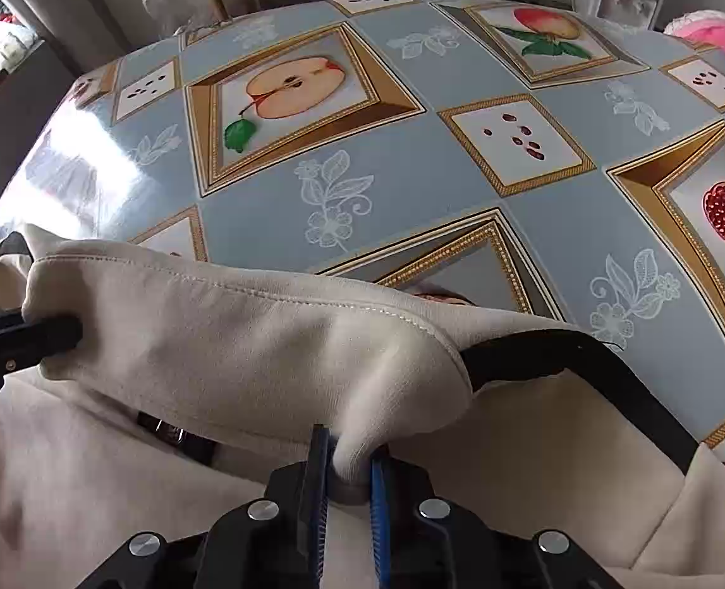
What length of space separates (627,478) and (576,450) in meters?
0.025

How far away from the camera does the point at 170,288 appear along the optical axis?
130 millimetres

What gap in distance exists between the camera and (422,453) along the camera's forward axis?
127mm

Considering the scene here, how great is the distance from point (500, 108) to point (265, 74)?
15.9 centimetres

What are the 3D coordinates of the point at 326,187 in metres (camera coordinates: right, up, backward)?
(-0.018, 0.054, -0.190)

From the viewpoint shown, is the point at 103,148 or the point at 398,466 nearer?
the point at 398,466

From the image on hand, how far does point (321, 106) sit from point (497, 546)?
0.232 m

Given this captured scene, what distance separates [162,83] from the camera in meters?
0.264

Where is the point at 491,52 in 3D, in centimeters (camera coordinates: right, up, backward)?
(9.2, 17.4, -22.7)

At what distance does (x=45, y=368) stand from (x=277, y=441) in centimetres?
12.2

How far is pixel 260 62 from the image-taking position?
249 millimetres

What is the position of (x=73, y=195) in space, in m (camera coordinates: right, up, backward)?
(-0.213, 0.082, -0.225)

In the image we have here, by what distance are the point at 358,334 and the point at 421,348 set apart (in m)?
0.020

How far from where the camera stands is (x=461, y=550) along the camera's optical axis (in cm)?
6.1

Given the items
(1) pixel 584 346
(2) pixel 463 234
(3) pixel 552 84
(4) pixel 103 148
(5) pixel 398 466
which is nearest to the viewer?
(5) pixel 398 466

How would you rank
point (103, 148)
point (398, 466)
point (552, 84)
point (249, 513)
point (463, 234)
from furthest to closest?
point (103, 148)
point (552, 84)
point (463, 234)
point (398, 466)
point (249, 513)

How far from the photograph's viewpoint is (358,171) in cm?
19.2

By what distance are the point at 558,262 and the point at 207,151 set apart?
0.669 ft

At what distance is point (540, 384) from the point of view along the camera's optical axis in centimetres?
12.9

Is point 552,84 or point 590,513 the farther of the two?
point 552,84

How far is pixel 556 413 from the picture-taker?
0.409ft

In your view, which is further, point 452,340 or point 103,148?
point 103,148

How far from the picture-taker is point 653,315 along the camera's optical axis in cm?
14.0
